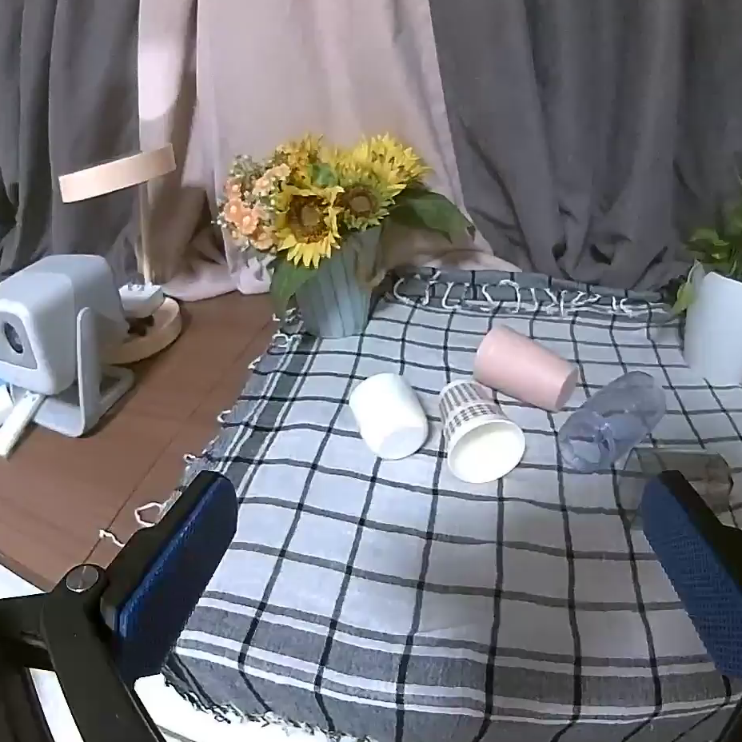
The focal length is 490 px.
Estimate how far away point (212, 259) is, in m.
0.833
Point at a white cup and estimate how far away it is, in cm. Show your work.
Position in the image: (391, 418)
Edge pixels: (372, 376), (407, 456)
Size in the image = √((407 − 372)² + (456 − 376)²) = 87 px
Real size ≈ 8.4 cm
Distance = focal length × real size ÷ size in the image = 490 × 8.4 ÷ 87 = 47.3 cm
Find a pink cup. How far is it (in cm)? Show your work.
Position in the image: (523, 366)
Edge pixels: (478, 347), (571, 394)
Size in the image = √((571 − 478)² + (394 − 347)²) = 104 px
Real size ≈ 11.6 cm
Distance = focal length × real size ÷ size in the image = 490 × 11.6 ÷ 104 = 54.7 cm
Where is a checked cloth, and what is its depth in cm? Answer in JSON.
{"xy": [429, 559], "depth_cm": 37.0}
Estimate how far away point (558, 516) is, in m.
0.409
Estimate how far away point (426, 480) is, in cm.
45.0
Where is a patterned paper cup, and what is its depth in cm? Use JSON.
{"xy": [480, 431], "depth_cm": 43.4}
